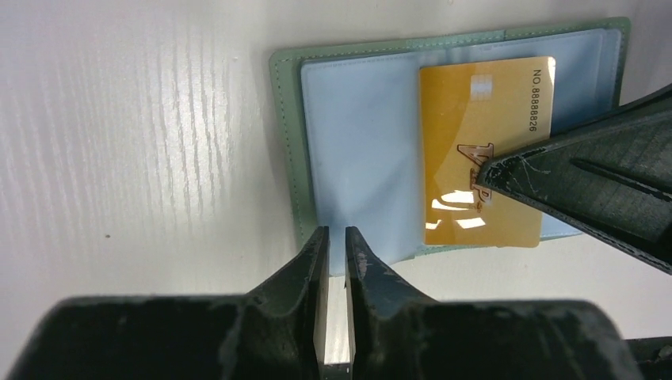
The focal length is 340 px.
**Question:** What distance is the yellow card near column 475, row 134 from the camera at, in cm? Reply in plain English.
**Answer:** About 14.7 centimetres.

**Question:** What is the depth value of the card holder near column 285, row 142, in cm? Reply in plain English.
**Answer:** Approximately 14.6 centimetres.

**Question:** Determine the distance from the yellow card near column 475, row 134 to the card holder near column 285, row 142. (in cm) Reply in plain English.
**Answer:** My estimate is 8.2 centimetres.

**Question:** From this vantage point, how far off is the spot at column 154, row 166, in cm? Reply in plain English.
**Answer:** About 13.8 centimetres.

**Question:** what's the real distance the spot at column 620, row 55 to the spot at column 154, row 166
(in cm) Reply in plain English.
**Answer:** Around 20.9 centimetres.

